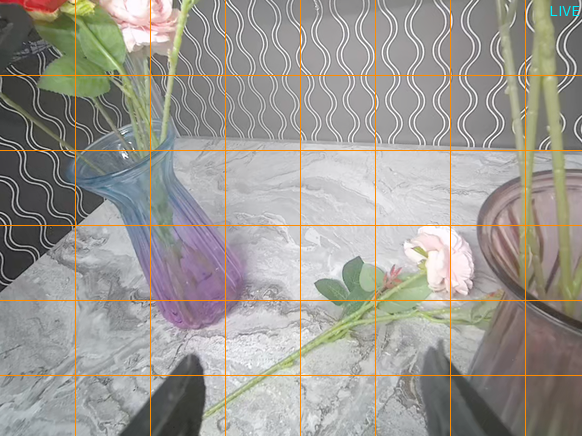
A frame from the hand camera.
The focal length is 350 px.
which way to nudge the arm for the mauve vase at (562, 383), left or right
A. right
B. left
A
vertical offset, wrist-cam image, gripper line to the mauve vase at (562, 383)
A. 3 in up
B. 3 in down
B
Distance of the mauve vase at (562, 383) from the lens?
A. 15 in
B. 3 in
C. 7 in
C
